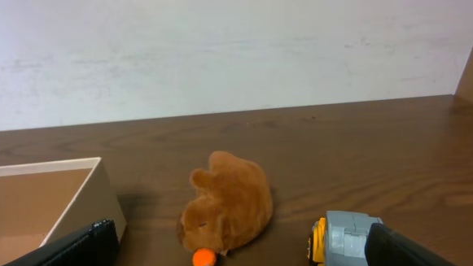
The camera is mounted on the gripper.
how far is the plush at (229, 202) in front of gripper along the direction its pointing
14.3 cm
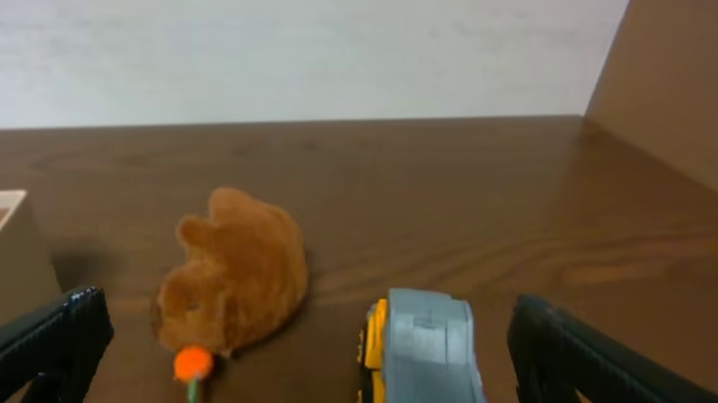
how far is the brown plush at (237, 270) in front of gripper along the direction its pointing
14.1 cm
